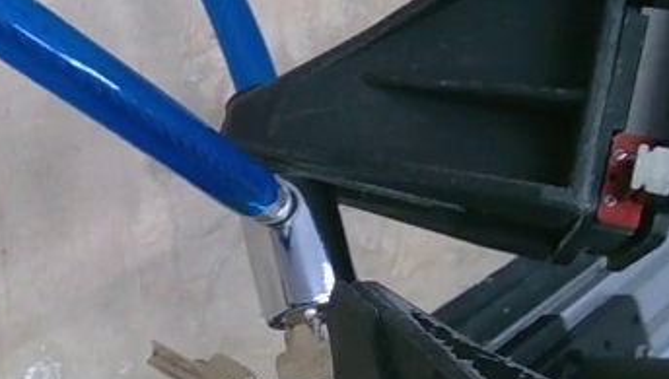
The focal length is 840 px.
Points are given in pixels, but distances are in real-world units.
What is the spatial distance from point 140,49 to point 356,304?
0.608 feet

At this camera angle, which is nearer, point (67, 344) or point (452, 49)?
point (452, 49)

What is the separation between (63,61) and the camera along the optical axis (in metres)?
0.14

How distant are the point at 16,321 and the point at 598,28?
0.17 metres

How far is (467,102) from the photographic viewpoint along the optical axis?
196 mm

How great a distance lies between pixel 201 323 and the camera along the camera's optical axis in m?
0.30

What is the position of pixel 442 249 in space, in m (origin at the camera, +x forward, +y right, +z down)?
(0.416, 0.048, 0.028)

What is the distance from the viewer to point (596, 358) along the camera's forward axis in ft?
1.58

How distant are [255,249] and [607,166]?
77 mm

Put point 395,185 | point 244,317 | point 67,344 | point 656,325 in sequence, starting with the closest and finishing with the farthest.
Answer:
point 395,185, point 67,344, point 244,317, point 656,325

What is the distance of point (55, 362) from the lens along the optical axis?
0.25 meters

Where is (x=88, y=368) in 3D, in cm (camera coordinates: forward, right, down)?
(25.9, -7.8, 5.7)

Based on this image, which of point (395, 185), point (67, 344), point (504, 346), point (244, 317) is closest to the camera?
point (395, 185)

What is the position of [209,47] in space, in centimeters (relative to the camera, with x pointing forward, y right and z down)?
(31.8, -4.9, -5.5)

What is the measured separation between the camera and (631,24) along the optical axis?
19.0 cm

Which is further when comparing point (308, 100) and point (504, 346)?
point (504, 346)

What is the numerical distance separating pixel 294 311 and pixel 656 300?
43.2 cm

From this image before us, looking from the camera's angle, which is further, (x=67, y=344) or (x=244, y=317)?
(x=244, y=317)

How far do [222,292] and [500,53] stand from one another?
15.0 centimetres

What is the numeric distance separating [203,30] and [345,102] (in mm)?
134

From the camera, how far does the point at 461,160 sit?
194mm

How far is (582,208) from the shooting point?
178mm

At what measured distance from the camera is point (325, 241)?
0.20 m
